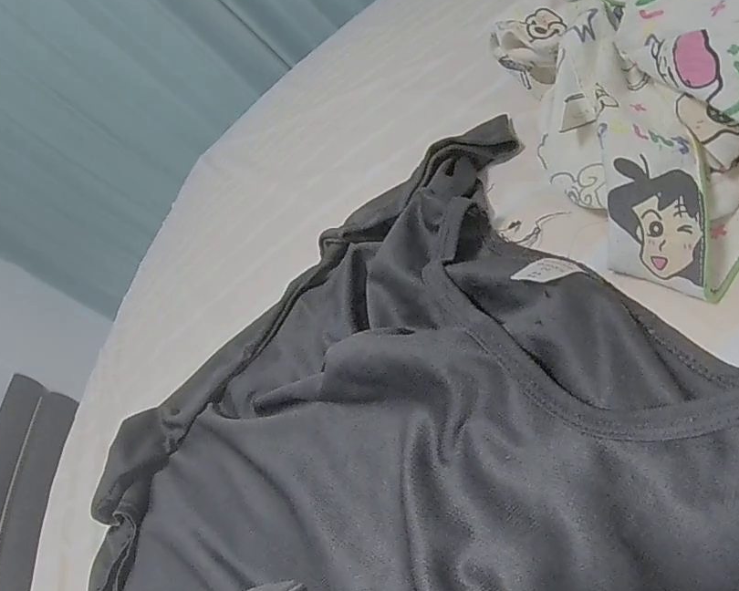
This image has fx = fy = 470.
**Farther one, point x=202, y=364 or point x=193, y=316?**
Point x=193, y=316.

**How much distance separates the camera from point x=514, y=160 in inches?**
11.3 inches.

**Estimate the extra distance from the camera to point x=413, y=72 compared with point x=718, y=448. I need it in inches.**
16.3 inches.

**Compute the depth of point x=491, y=290 in camera coordinates. I need it in inches.**
8.1 inches.

**What's the range from the camera to point x=185, y=147 in inches?**
71.6 inches.

**Measure how far point x=193, y=316 and point x=185, y=147 are from each other. I need it in inches.**
57.5 inches.

**Can you estimate how far point x=202, y=364 is from point x=491, y=290 in inches?**
13.9 inches.

